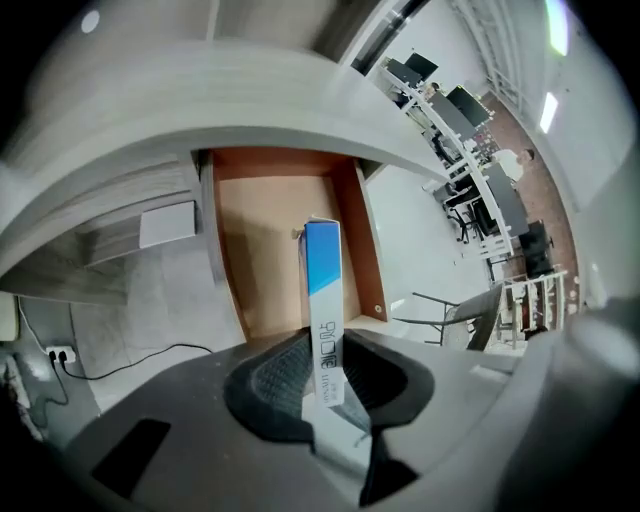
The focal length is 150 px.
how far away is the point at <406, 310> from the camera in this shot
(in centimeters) Around 115 centimeters.
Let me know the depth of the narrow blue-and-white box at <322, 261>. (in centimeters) Around 9 centimeters.
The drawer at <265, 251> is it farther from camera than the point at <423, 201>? No.
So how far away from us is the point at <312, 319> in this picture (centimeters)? Around 9 centimeters.
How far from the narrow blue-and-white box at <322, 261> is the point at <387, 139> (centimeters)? Around 12 centimeters.
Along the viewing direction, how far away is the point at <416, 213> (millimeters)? Around 1558 millimeters.
